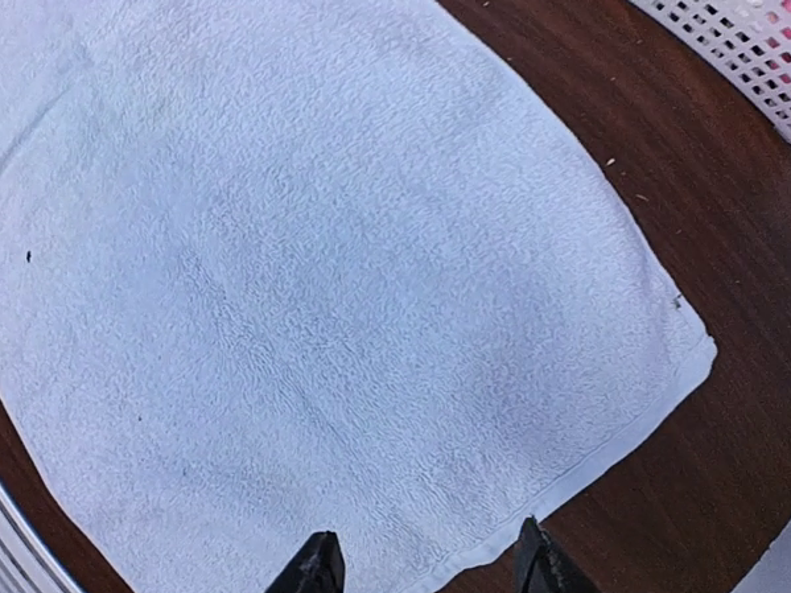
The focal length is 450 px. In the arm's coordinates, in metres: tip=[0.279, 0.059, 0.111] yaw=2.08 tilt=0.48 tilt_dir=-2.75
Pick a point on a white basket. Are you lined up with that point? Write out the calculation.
White basket: pixel (753, 56)
Spot straight below the gripper: (417, 454)
Offset right in the picture ≈ 0.175 m
Offset up in the picture ≈ 0.190 m
Picture right, in the arm's axes = (cos(yaw), sin(yaw)) = (cos(2.08), sin(2.08)) = (-0.487, 0.873)
Picture up, in the arm's axes = (-sin(yaw), cos(yaw)) = (-0.873, -0.487)
Move = offset right × picture right + offset up × picture up = 0.175 × (-0.487, 0.873) + 0.190 × (-0.873, -0.487) = (-0.251, 0.060) m
Goal = tip + move = (0.279, 0.059) + (-0.251, 0.060) = (0.028, 0.119) m
Length of the move = √((-0.251)² + 0.060²) = 0.258 m
Lined up (within 0.02 m)? 0.258 ≥ 0.02, so no
